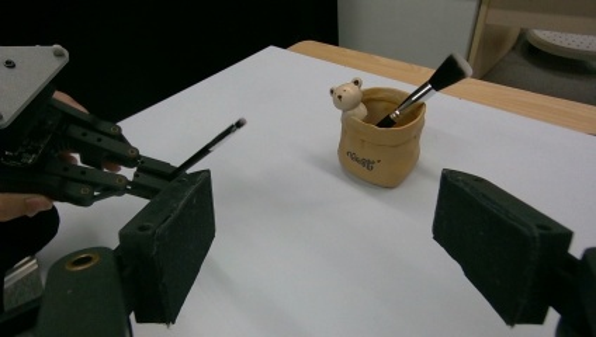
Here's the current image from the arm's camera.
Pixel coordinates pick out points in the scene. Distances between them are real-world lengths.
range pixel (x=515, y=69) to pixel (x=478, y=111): 1536 millimeters
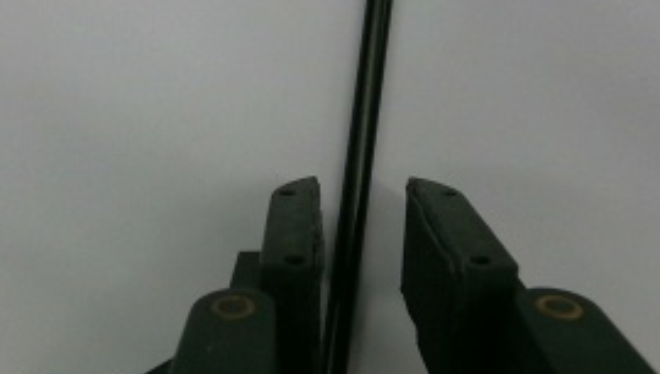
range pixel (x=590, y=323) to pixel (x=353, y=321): 57 millimeters
